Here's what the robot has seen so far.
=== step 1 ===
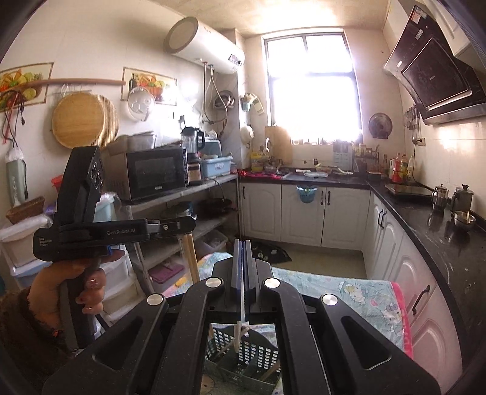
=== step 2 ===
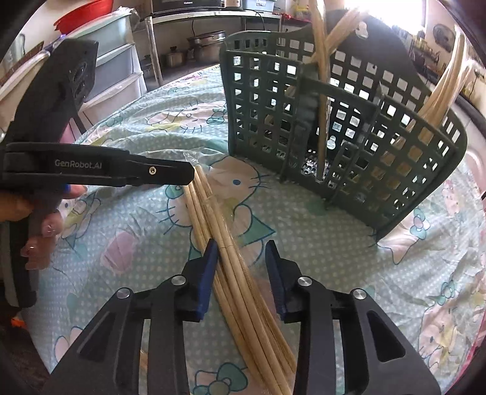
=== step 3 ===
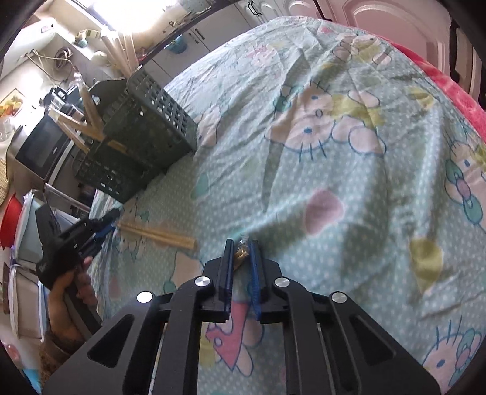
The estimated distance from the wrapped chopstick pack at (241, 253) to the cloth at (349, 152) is 0.3 feet.
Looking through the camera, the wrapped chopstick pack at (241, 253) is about 0.4 feet away.
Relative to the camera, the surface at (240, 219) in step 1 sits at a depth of 6.2 feet.
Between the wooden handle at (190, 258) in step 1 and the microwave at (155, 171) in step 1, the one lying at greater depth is the microwave.
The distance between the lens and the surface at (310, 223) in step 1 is 5.3 feet.
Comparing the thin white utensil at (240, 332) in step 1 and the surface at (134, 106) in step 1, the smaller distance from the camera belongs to the thin white utensil at (240, 332) in step 1.
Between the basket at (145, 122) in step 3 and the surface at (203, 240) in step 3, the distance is 0.5 feet.
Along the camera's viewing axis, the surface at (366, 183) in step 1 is 4.4 feet out.
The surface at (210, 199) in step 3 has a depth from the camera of 0.6 feet.
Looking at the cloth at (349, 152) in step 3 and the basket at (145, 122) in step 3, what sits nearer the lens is the cloth.
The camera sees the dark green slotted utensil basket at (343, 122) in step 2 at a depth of 0.5 feet.
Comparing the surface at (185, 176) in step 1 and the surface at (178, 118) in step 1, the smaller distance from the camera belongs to the surface at (185, 176) in step 1.
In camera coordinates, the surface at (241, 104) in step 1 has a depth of 6.3 feet.
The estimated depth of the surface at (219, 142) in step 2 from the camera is 0.6 feet.
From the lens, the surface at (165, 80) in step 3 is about 4.3 feet away.
